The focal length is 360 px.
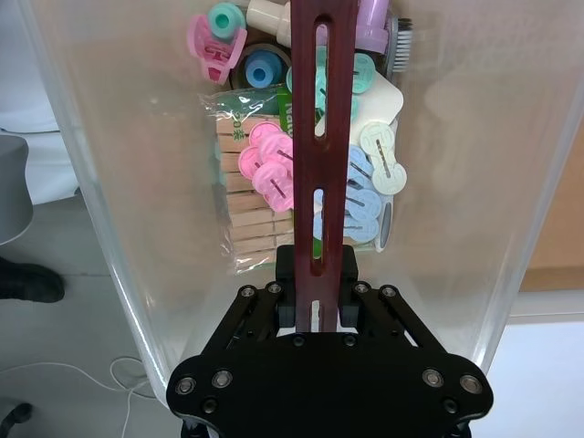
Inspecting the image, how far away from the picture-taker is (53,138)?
44.0 cm

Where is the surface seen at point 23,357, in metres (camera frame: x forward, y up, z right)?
(1.194, -0.463, -0.899)

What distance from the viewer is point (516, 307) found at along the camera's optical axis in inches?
14.07

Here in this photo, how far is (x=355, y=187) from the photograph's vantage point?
0.265m

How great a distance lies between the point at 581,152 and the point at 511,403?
28.7cm

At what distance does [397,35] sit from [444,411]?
229 mm

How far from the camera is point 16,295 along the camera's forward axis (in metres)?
0.973

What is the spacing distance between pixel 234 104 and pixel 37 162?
0.361m

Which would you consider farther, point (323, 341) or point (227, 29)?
point (227, 29)

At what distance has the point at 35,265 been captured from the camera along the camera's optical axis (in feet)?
3.283

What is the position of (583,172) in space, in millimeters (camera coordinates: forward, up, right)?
(302, 40, 250)

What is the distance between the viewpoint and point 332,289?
15.8 cm

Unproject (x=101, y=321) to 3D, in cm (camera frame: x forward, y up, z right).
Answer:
(110.2, -31.6, -58.5)

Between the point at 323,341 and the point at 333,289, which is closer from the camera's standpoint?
the point at 323,341

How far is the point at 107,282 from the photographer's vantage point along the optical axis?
102.8 centimetres

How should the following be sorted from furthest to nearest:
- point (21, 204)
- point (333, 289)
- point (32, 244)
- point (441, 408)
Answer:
point (32, 244) > point (21, 204) > point (333, 289) > point (441, 408)

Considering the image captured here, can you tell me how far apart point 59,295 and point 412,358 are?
1.152 meters

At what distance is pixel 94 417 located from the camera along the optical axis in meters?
1.344

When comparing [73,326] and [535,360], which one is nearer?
[535,360]

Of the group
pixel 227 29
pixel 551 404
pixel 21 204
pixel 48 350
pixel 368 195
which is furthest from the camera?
pixel 48 350

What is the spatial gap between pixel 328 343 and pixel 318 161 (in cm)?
6.6

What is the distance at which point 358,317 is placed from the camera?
155 mm

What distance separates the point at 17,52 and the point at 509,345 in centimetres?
59.8
